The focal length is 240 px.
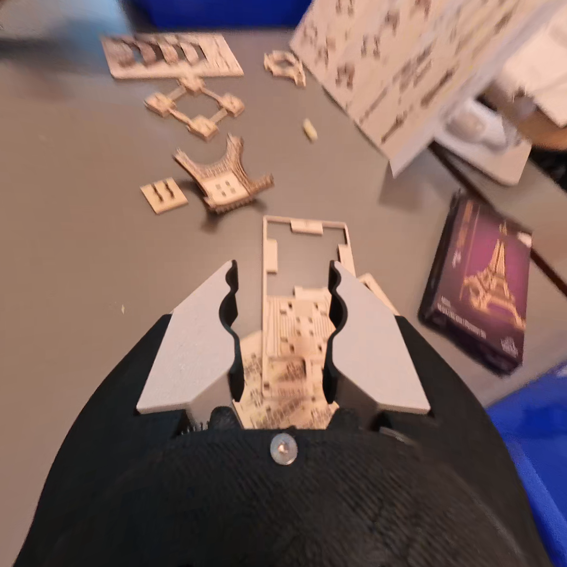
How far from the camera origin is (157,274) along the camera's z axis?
202 millimetres

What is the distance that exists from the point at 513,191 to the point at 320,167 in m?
0.293

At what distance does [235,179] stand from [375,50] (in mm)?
266

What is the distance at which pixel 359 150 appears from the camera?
0.318 meters

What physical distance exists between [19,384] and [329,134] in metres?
0.390

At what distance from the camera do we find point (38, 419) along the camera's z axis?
0.150 metres

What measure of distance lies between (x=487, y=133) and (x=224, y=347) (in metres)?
0.530

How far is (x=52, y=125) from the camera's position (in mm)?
243

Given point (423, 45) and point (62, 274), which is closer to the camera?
point (62, 274)

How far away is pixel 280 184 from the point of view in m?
0.268

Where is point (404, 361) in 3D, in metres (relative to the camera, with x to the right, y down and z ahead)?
(0.037, 0.024, 0.073)

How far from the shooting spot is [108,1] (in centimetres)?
34.9

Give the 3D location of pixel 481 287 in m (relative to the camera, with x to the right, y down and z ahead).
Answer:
(0.198, 0.004, 0.238)

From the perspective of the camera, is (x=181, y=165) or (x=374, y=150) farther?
(x=374, y=150)

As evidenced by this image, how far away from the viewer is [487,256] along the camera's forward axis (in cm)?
25.7

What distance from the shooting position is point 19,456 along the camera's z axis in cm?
14.2

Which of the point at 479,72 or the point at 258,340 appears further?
the point at 479,72

